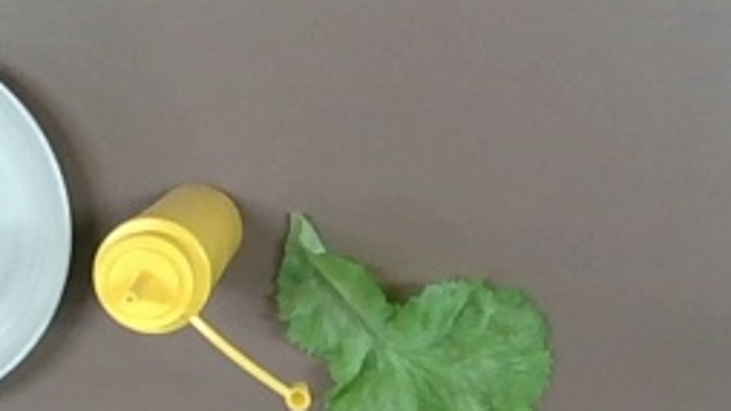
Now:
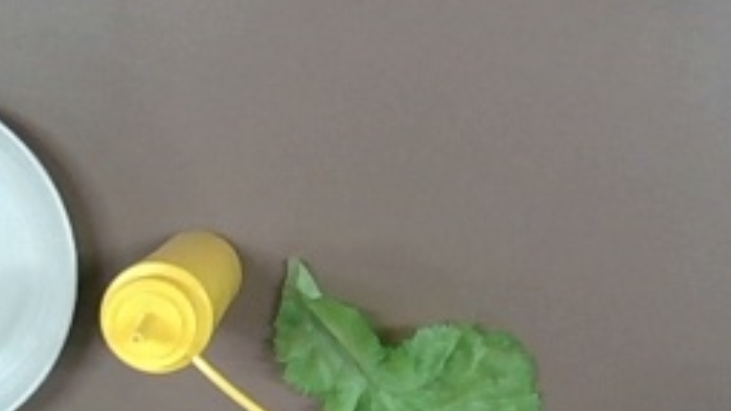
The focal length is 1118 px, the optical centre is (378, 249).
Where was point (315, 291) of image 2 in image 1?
[318, 247]
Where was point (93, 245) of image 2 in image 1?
[87, 200]
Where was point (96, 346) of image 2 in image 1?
[91, 305]
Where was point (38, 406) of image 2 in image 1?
[33, 367]
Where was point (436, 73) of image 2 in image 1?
[443, 17]
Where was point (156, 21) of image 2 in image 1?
out of view
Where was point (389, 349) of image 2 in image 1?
[397, 306]
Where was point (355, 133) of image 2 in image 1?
[359, 81]
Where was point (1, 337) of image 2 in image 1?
out of view
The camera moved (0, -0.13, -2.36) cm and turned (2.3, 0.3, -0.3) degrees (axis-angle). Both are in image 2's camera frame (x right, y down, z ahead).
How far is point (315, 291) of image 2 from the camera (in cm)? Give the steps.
In image 1: (318, 247)
Lens distortion: small
With the camera's turn undone = (318, 247) rotated by (-2.3, -0.3, 0.3) degrees = (312, 292)
Disparity in x = 312 − 315 = -3 px, too small to triangulate
Estimated depth ≈ 59.7 cm
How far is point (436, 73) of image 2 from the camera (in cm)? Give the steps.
In image 1: (443, 17)
Lens distortion: small
With the camera's turn undone = (443, 17) rotated by (-2.3, -0.3, 0.3) degrees = (438, 64)
Disparity in y = 64 − 73 = -9 px, too small to triangulate
Estimated depth ≈ 59.2 cm
